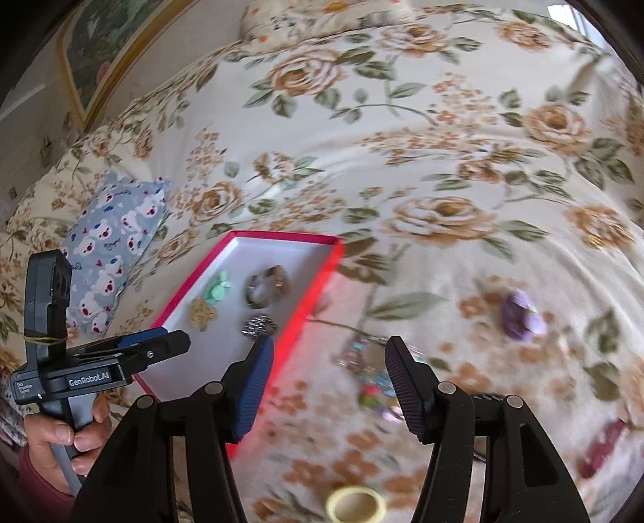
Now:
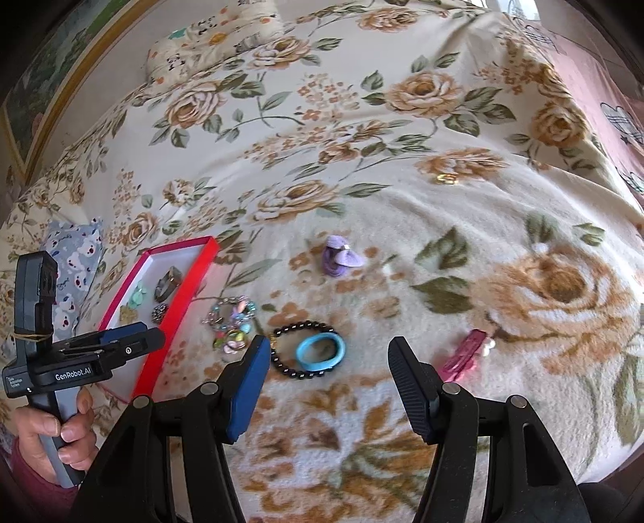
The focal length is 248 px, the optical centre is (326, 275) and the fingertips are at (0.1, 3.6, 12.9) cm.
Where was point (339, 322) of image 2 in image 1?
[525, 399]
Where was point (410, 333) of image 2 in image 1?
[581, 419]
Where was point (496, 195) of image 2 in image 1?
[634, 277]
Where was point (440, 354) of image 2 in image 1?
[595, 439]
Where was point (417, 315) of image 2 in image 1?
[587, 400]
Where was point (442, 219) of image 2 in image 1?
[604, 296]
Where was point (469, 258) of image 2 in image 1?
[619, 345]
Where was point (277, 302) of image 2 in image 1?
[451, 359]
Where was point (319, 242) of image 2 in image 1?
[493, 288]
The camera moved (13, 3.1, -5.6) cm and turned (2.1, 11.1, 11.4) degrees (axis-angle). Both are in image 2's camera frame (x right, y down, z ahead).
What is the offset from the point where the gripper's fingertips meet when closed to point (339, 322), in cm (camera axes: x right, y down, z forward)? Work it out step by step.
In image 1: (525, 399)
Lens distortion: too large to triangulate
Depth by eye ~ 20.5 cm
Right of the camera = (x - centre x) * depth / focal length = (339 - 326) * 20.5 / 248 = 1.1 cm
Down from the camera = (y - centre y) * depth / focal length = (322 - 275) * 20.5 / 248 = 3.9 cm
From the fingertips = (right, down, depth) - fingertips = (1.1, 3.9, 20.5) - (0.1, 3.6, 12.9) = (1.0, 0.3, 7.6) cm
Would closing now pinch that exact spot? no
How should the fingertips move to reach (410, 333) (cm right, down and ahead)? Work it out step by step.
In image 1: (581, 419)
Lens distortion: too large to triangulate
Depth by eye ~ 17.2 cm
Right of the camera ~ 6.2 cm
Down from the camera ~ 4.3 cm
From the fingertips = (right, down, depth) - fingertips = (6.2, 4.3, 17.2) - (0.1, 3.6, 12.9) = (6.1, 0.7, 4.3) cm
Would closing now pinch that exact spot? no
